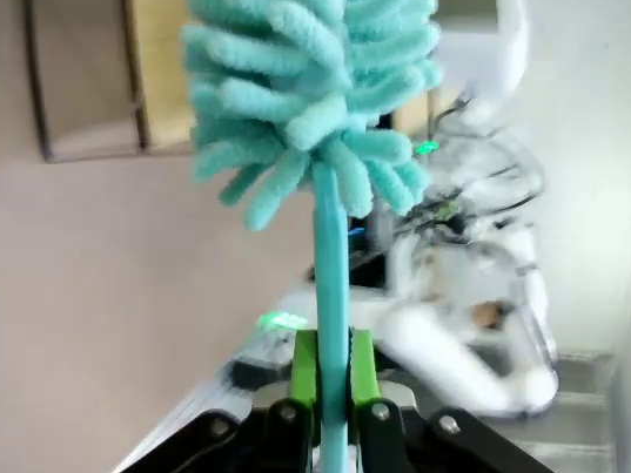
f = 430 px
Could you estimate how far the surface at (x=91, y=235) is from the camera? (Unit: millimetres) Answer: Estimated at 425 millimetres.
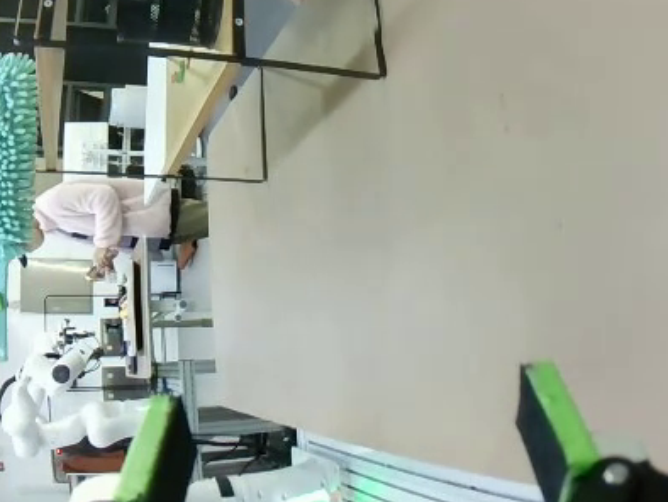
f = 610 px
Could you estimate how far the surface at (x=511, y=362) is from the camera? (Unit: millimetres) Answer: Estimated at 436 millimetres.
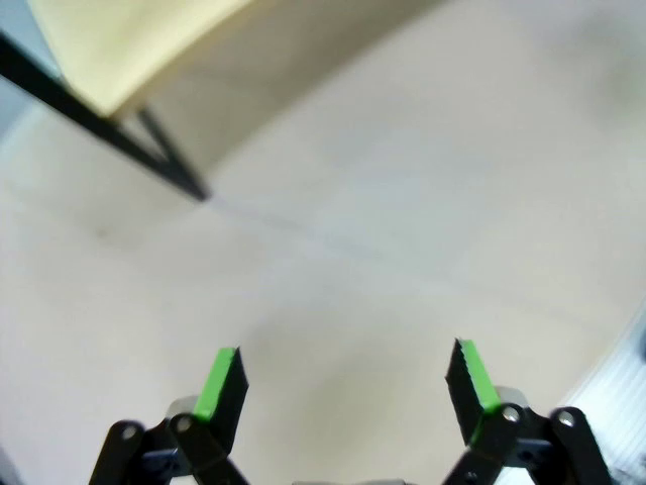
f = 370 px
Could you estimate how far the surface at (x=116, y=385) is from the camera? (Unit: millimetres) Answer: Estimated at 284 millimetres.
